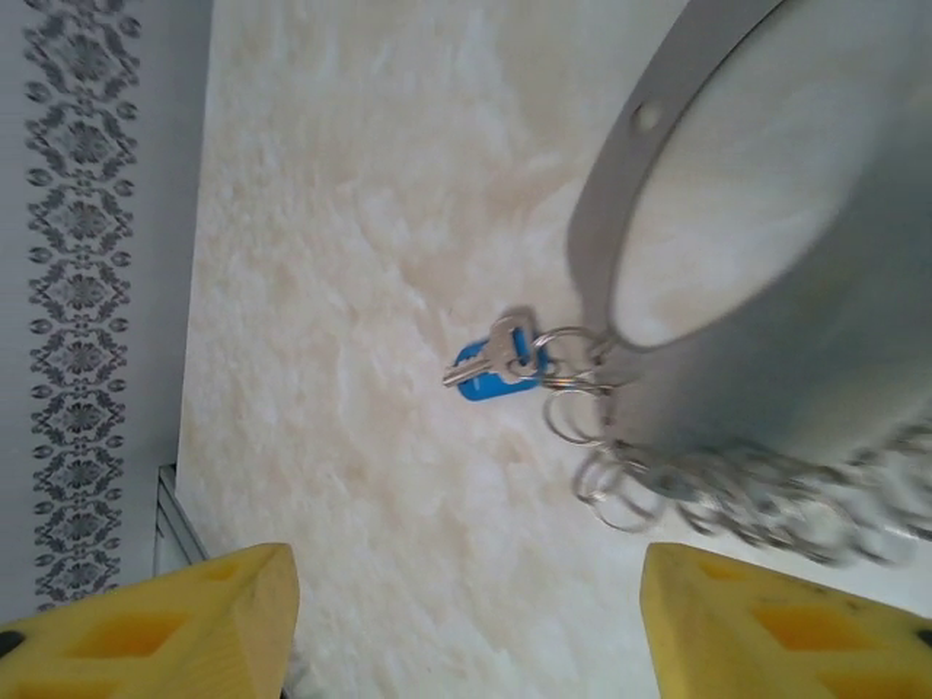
fingertip plane to the silver key:
5.1 in
the silver key left/right from fingers:
0.5 in right
